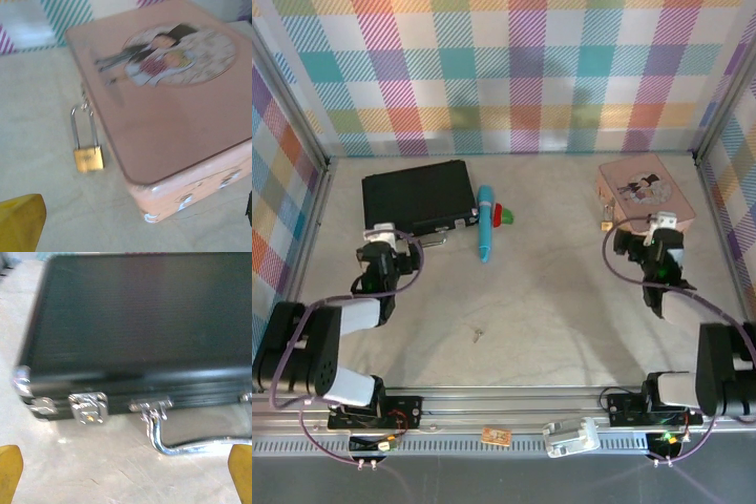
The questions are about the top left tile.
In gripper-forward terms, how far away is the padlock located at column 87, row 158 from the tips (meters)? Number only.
0.117

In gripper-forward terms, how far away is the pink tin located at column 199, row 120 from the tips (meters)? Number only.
0.074

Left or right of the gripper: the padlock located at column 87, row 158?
left

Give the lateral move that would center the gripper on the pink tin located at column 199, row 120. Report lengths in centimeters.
right: 4.0

